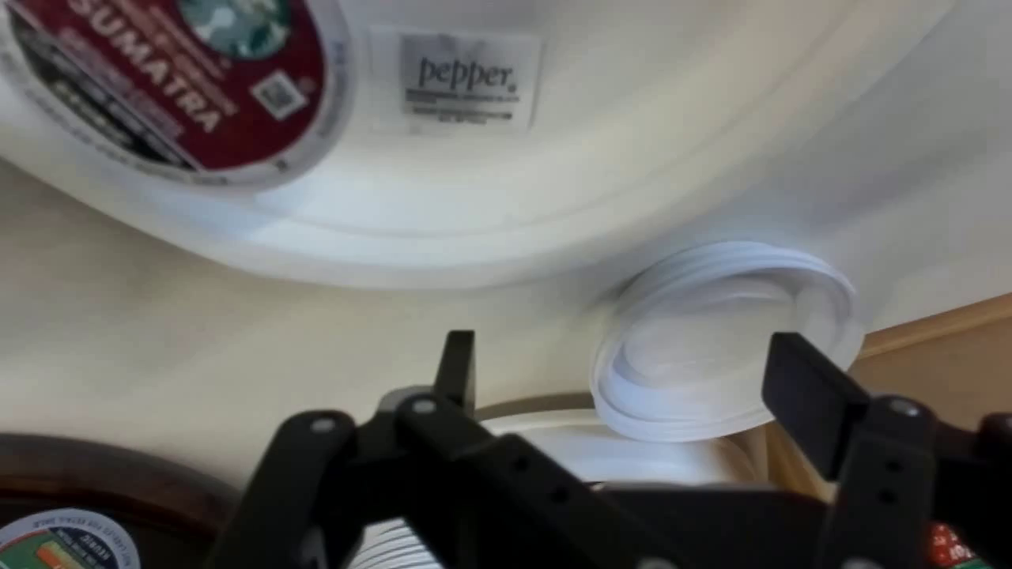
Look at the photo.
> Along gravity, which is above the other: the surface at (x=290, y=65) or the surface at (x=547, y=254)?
surface at (x=290, y=65)
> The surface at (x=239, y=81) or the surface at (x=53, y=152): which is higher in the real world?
surface at (x=239, y=81)
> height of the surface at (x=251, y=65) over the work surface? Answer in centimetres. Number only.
4.7
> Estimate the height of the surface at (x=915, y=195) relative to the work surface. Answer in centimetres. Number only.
0.0
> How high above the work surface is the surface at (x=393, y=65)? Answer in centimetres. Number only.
0.0
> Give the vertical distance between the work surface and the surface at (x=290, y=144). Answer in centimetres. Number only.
4.7
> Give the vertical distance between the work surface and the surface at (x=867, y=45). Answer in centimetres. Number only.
2.1
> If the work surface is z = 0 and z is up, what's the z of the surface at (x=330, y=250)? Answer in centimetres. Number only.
2.0
